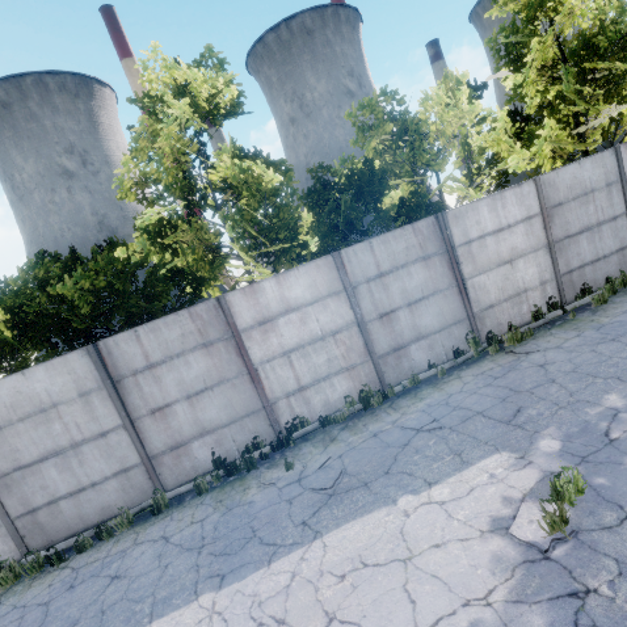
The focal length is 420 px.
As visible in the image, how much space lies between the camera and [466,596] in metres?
4.19

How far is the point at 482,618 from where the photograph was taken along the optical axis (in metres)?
3.89

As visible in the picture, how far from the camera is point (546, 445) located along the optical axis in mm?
6040

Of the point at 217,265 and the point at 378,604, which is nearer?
the point at 378,604

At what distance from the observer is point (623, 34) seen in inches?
463

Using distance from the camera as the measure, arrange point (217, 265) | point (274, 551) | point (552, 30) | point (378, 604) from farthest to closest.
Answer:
point (552, 30)
point (217, 265)
point (274, 551)
point (378, 604)

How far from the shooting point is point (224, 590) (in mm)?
5728

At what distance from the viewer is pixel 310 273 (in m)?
10.2

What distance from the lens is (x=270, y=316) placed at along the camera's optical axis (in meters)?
10.0

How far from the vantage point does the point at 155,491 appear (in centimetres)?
960

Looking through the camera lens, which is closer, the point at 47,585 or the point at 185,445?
the point at 47,585

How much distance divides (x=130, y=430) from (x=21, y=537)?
3.07 meters

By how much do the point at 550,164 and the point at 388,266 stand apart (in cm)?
907

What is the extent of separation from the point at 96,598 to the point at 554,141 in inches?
682

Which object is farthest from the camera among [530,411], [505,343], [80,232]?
[80,232]

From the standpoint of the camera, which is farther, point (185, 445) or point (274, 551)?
point (185, 445)

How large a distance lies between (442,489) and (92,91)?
8674cm

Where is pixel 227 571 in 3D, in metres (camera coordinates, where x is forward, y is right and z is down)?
(6.12, -1.25, 3.80)

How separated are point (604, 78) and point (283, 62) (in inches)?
3076

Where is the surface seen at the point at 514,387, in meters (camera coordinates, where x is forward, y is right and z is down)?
(8.16, 4.06, 1.50)

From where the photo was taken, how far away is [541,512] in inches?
189

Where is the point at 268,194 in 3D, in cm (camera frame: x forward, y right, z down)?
(1083, -111, -298)

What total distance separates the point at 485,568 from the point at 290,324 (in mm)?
6709
